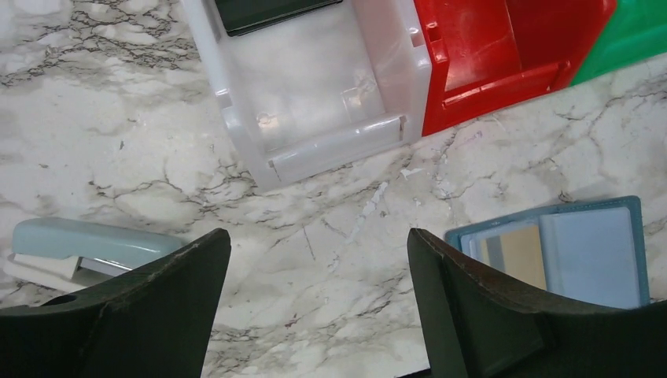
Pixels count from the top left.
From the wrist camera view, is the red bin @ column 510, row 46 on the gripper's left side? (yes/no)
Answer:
No
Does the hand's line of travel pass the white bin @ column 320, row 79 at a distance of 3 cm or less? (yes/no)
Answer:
Yes
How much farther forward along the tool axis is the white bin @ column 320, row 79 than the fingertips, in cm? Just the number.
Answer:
15.3
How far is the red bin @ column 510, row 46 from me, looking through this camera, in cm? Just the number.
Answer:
27.5
